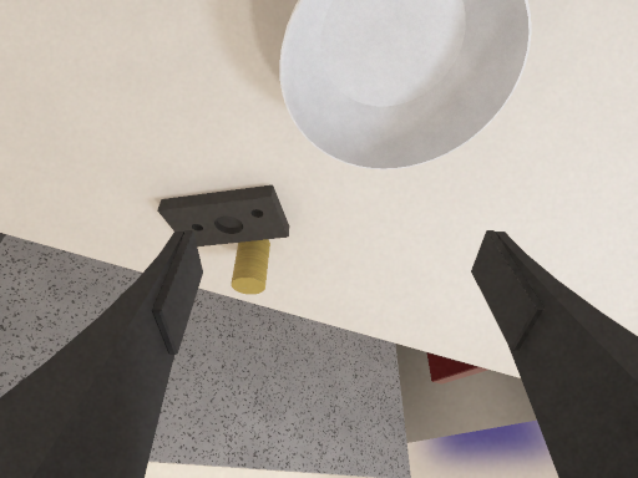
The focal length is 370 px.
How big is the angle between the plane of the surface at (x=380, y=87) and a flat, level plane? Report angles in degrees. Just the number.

0

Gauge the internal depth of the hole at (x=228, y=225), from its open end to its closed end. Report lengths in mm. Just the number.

7

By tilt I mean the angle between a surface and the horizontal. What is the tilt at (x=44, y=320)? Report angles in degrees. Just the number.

90

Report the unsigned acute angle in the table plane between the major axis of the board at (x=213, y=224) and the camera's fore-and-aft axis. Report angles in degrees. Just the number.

79

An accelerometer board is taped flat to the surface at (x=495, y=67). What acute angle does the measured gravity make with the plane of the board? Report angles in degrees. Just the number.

25

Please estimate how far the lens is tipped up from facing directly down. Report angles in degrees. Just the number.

53

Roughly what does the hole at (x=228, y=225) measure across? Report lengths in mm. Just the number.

26

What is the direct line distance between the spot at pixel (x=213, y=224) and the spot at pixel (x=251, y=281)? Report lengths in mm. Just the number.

62

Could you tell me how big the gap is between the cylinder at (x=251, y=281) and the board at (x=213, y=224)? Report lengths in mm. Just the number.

4

